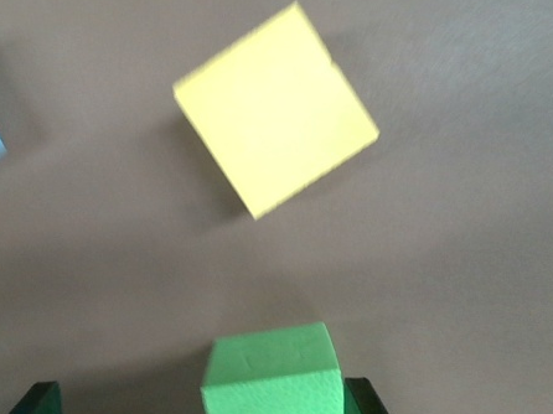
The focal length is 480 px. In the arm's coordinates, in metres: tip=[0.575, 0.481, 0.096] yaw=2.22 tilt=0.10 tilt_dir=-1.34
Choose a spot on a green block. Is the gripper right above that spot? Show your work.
Green block: at (272, 391)
Spot straight below the gripper: (229, 310)
Error right in the image ≈ 0.024 m
Error up in the image ≈ -0.017 m
Image right, in the arm's axes = (cos(yaw), sin(yaw)) = (cos(2.22), sin(2.22)) = (-0.605, 0.797)
Image up, in the arm's axes = (-sin(yaw), cos(yaw)) = (-0.797, -0.605)
Move = error right × image right + error up × image up = 0.024 × (-0.605, 0.797) + (-0.017) × (-0.797, -0.605) = (-0.001, 0.029) m
New position = tip + move = (0.575, 0.481) + (-0.001, 0.029) = (0.574, 0.510) m
Length of the move = √((-0.001)² + 0.029²) = 0.029 m
Lined up (within 0.02 m)? 0.029 ≥ 0.02, so no
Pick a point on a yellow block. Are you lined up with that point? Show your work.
Yellow block: at (274, 109)
Spot straight below the gripper: (229, 310)
Error right in the image ≈ 0.025 m
Error up in the image ≈ 0.099 m
Image right, in the arm's axes = (cos(yaw), sin(yaw)) = (cos(2.22), sin(2.22)) = (-0.605, 0.797)
Image up, in the arm's axes = (-sin(yaw), cos(yaw)) = (-0.797, -0.605)
Move = error right × image right + error up × image up = 0.025 × (-0.605, 0.797) + 0.099 × (-0.797, -0.605) = (-0.094, -0.040) m
New position = tip + move = (0.575, 0.481) + (-0.094, -0.040) = (0.481, 0.441) m
Length of the move = √((-0.094)² + (-0.040)²) = 0.102 m
Lined up (within 0.02 m)? 0.102 ≥ 0.02, so no
